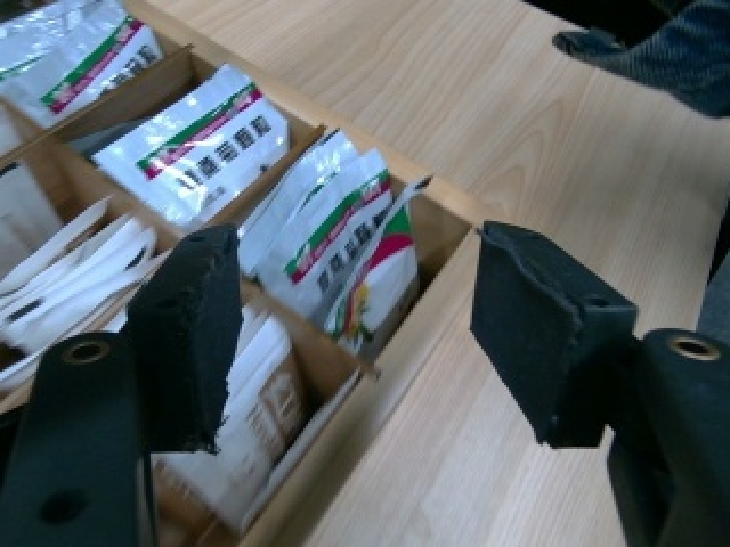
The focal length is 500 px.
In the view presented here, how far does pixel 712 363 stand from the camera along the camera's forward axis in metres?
0.072

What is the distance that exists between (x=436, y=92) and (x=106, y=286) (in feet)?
0.851

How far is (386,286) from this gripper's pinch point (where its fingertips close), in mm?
63

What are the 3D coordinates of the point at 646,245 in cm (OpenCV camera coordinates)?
(15.9, -1.6, 29.4)

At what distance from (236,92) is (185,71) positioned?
0.120 ft

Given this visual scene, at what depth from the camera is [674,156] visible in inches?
13.41

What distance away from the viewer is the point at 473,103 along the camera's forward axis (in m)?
0.332

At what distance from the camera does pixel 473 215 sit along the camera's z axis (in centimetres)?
18.0

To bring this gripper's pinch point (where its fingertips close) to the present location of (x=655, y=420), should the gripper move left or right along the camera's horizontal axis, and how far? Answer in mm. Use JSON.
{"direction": "right", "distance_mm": 38}

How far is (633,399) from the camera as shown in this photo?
0.078 meters

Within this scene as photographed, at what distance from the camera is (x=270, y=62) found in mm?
318

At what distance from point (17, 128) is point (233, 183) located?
0.082m

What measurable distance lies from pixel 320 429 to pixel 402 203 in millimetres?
85

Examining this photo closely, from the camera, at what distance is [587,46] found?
192mm

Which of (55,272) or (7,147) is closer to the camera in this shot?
(55,272)

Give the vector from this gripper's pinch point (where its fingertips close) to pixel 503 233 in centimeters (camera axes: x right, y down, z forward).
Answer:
(2.7, -1.0, -0.8)

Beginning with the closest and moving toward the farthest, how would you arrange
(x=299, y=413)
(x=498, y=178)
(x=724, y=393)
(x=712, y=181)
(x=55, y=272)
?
(x=724, y=393) → (x=55, y=272) → (x=299, y=413) → (x=498, y=178) → (x=712, y=181)

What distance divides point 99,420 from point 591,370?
0.072 meters

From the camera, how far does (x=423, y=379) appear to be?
0.224m

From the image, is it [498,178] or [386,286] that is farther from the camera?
[498,178]

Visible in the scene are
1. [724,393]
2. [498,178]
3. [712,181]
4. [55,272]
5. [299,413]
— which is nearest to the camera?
[724,393]

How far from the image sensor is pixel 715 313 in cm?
113.7

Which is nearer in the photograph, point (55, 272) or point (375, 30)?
point (55, 272)

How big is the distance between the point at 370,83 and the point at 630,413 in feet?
0.949

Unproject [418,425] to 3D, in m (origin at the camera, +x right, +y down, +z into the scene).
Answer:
(0.022, 0.065, 0.213)

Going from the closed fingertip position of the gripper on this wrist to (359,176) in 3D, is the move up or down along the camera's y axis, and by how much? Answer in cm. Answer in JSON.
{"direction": "up", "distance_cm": 3.7}

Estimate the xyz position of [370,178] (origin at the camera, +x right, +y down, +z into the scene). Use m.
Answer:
(0.002, -0.034, 0.181)
